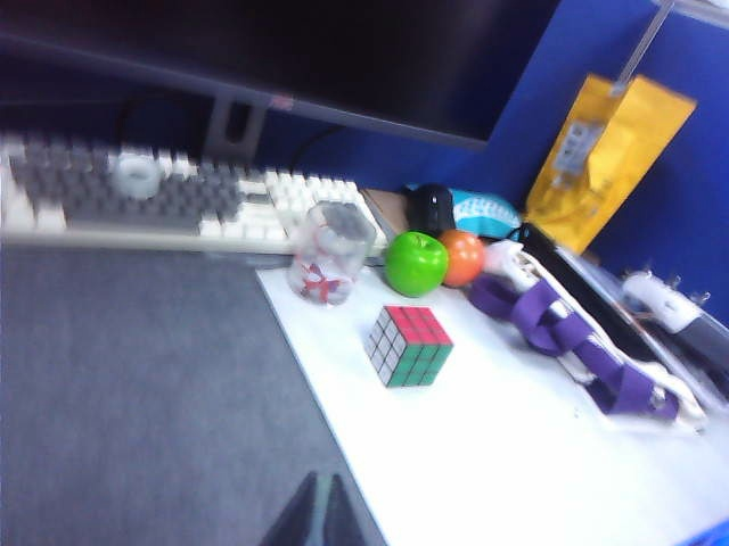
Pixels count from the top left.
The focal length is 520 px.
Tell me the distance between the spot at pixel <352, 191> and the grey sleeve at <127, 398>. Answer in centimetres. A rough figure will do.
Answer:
roughly 44 centimetres
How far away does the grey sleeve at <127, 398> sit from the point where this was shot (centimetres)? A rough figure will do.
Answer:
Close to 36 centimetres.
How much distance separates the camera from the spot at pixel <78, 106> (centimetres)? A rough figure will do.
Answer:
58 centimetres.
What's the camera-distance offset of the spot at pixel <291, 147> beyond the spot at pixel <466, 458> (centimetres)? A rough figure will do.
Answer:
It's 25 centimetres deeper.
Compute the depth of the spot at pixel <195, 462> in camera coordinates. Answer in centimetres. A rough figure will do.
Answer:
It's about 34 centimetres away.
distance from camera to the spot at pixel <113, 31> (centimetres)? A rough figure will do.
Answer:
The camera is 42 centimetres from the spot at pixel <113, 31>.
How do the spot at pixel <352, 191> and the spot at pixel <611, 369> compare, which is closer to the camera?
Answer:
The nearer one is the spot at pixel <611, 369>.
